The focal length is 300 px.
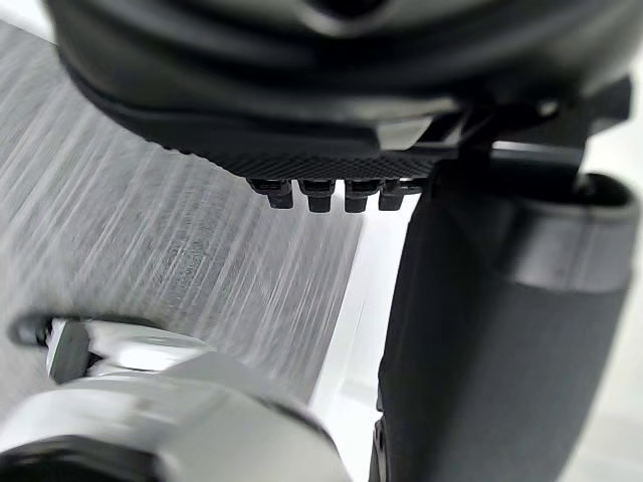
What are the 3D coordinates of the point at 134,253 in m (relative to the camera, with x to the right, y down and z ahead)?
(-0.358, -0.005, 0.538)

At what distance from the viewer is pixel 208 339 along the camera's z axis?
571 millimetres

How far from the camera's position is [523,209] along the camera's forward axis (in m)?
0.038

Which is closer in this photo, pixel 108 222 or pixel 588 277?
pixel 588 277

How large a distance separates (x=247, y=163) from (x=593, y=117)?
67 millimetres

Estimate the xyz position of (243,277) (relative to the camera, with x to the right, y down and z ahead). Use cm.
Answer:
(-18.7, 4.4, 61.7)

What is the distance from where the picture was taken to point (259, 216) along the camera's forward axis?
2.146ft

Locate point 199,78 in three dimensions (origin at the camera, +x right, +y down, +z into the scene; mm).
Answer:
(-21, -28, 47)

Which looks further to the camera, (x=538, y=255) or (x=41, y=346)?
(x=41, y=346)

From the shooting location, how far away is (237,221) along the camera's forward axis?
0.628 m

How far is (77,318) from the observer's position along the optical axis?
1.602 feet

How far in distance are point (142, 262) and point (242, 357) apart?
257 millimetres

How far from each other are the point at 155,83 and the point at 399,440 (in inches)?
2.91

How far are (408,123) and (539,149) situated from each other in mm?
20

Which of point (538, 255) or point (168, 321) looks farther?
point (168, 321)

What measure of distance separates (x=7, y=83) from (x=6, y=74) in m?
0.017

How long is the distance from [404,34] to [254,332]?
0.627 m

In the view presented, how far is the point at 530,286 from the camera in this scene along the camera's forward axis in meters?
0.040

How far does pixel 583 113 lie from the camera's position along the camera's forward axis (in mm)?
46

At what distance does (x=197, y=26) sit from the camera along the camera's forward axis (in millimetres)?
42

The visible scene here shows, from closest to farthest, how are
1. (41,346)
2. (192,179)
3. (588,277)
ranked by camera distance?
(588,277) < (41,346) < (192,179)

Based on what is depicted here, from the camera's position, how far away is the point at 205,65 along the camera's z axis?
45 mm

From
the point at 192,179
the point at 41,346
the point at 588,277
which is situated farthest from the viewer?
the point at 192,179
